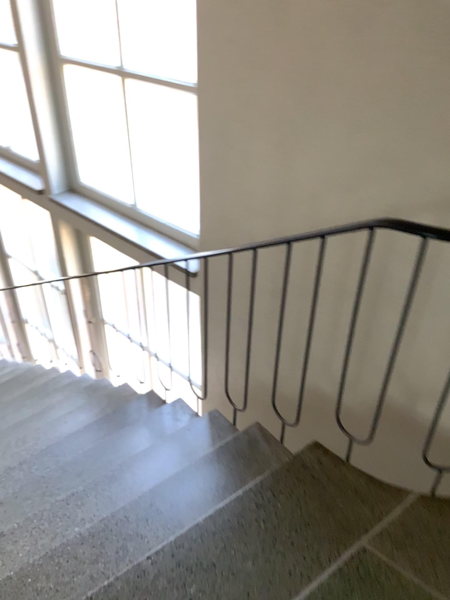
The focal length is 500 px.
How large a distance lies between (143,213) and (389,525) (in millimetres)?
2343

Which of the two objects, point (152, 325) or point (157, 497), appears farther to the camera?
point (152, 325)

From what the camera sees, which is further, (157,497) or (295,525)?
(157,497)

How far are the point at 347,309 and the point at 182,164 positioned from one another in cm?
129

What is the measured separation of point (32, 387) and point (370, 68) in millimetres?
3406

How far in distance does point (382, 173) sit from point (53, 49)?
8.10 ft

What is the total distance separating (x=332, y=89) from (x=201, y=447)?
1.53m

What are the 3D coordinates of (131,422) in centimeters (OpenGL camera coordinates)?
(-49, -68, -267)

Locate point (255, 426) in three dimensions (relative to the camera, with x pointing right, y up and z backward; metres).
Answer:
(0.14, -0.60, -2.26)

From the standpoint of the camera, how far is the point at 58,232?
399 centimetres

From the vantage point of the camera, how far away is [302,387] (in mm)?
1995

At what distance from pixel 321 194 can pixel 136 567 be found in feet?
4.72

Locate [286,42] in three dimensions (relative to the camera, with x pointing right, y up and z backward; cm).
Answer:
(22, 90, -180)

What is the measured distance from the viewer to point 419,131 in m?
1.60

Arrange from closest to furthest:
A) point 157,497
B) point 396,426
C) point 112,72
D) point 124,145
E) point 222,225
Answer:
point 157,497, point 396,426, point 222,225, point 112,72, point 124,145

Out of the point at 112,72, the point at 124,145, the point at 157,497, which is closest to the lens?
the point at 157,497

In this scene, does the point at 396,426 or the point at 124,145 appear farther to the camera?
the point at 124,145

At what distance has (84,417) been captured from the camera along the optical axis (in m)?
2.91

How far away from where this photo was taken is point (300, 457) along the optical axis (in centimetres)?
178

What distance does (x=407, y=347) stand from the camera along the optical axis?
198 centimetres

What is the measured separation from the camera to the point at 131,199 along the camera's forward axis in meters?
3.29

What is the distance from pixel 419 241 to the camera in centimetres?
150

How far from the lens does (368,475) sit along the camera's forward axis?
1802mm
